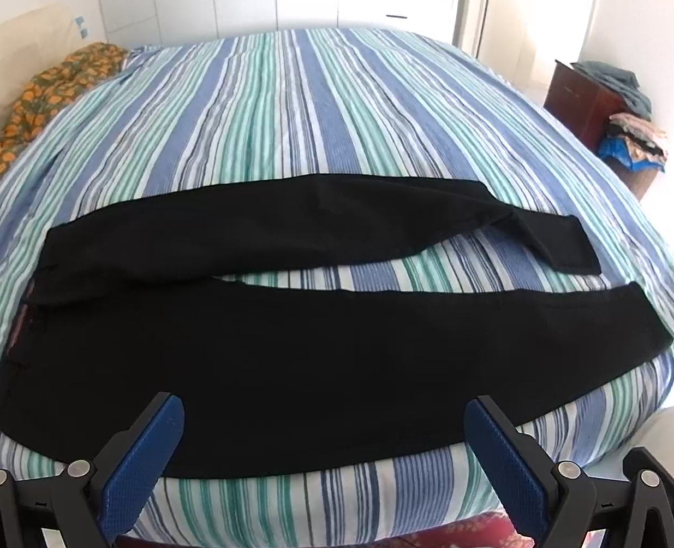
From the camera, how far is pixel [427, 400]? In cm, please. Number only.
27.6

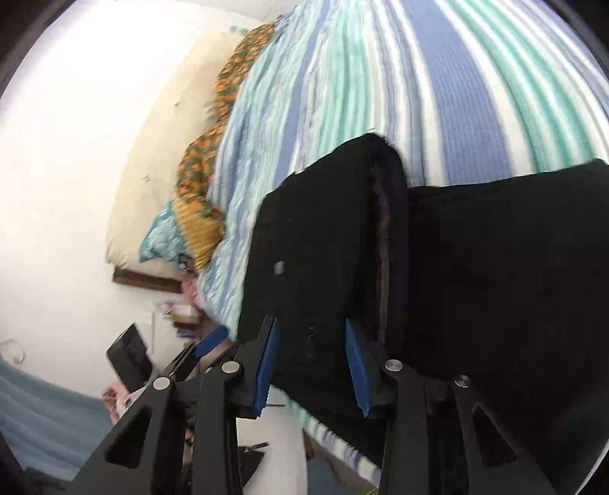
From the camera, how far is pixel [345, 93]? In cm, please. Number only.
22.8

